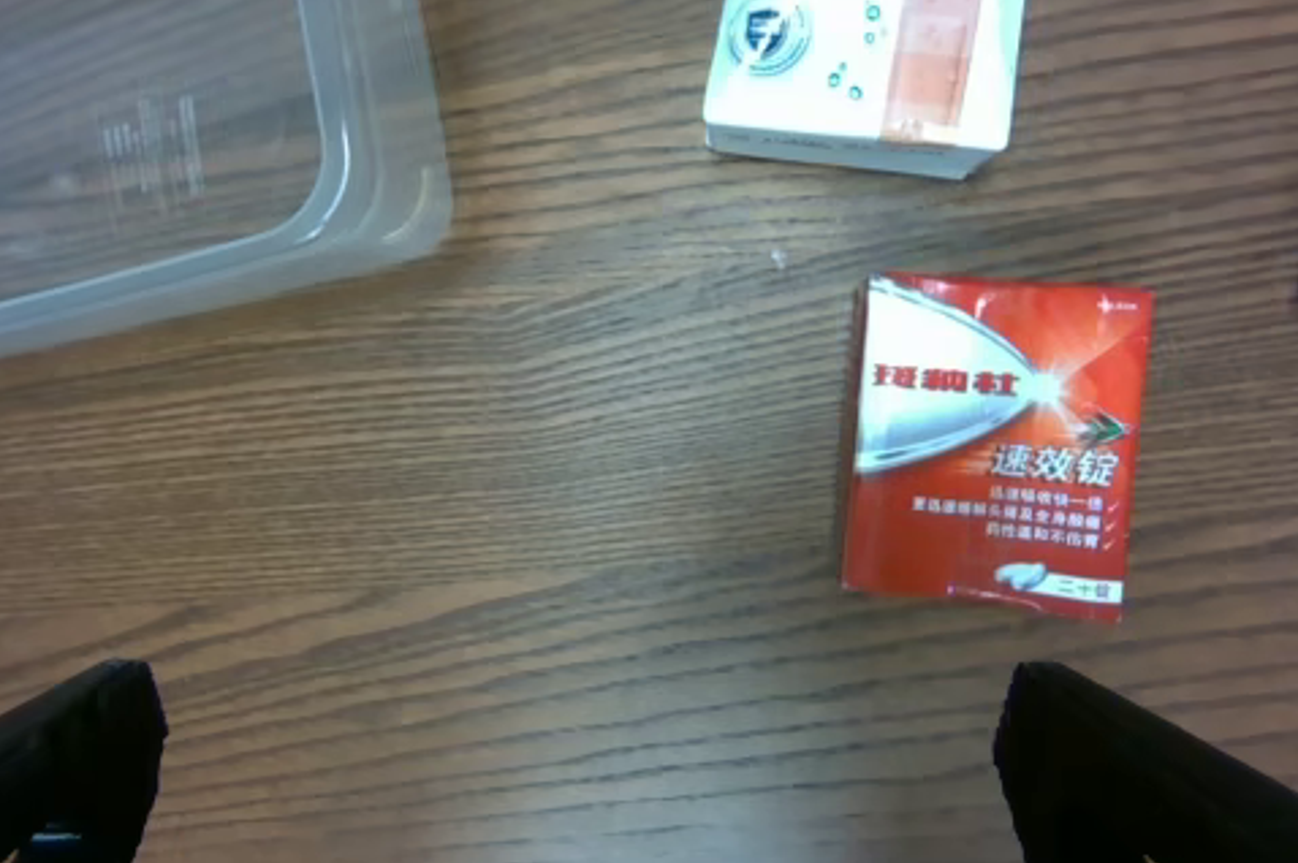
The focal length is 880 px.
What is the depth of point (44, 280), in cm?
33.2
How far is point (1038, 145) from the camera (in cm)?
25.2
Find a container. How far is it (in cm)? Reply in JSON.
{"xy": [101, 88], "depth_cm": 32.3}
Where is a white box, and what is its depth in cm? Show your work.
Location: (862, 80)
Edge pixels: (726, 11), (1017, 43)
Size in pixels = √((1017 - 726)² + (43 - 11)²) = 293 px
True size ≈ 7.3 cm
Distance from the camera = focal length × true size / size in pixels = 880 × 7.3 / 293 = 21.9 cm
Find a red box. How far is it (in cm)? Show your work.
Location: (1000, 365)
Edge pixels: (977, 597), (1008, 284)
Size in pixels = √((1008 - 977)² + (597 - 284)²) = 315 px
True size ≈ 8.3 cm
Distance from the camera = focal length × true size / size in pixels = 880 × 8.3 / 315 = 23.2 cm
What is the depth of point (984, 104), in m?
0.222
